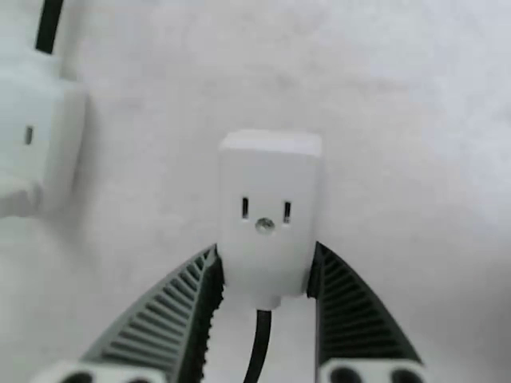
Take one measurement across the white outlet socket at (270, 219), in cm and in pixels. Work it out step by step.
True size ≈ 2.8 cm
Opposite edges: (221, 219), (314, 220)
Size in pixels = √((314 − 221)² + (220 − 219)²) = 93 px
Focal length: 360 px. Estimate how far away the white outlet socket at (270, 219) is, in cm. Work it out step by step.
Distance = focal length × true size ÷ size in pixels = 360 × 2.8 ÷ 93 = 10.8 cm
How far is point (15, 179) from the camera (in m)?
0.125
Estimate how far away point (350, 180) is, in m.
0.132
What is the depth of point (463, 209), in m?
0.138
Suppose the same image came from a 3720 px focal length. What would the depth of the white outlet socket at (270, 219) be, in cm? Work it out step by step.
Distance = focal length × true size ÷ size in pixels = 3720 × 2.8 ÷ 93 = 112.0 cm
